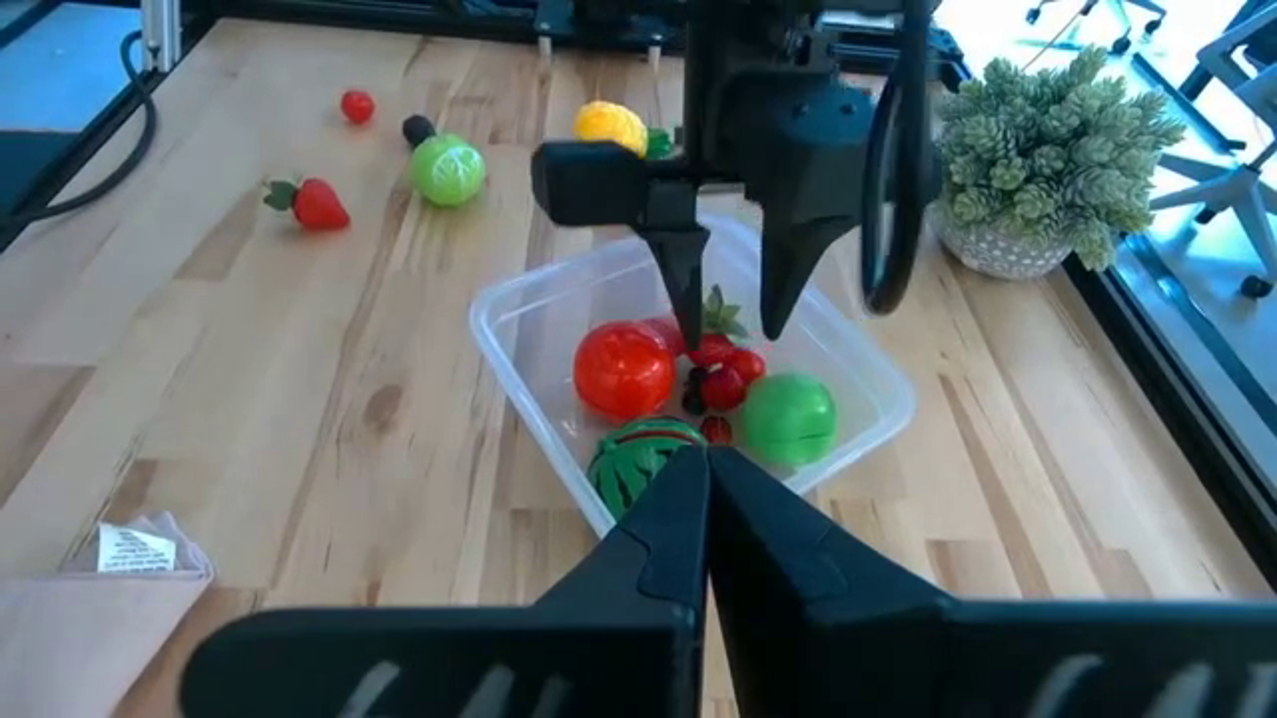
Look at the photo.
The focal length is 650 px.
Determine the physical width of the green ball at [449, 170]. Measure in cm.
approx. 5.3 cm
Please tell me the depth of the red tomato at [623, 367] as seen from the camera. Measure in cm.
approx. 34.9 cm
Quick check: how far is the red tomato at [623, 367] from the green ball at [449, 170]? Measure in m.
approx. 0.233 m
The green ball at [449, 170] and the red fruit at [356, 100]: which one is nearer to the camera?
the green ball
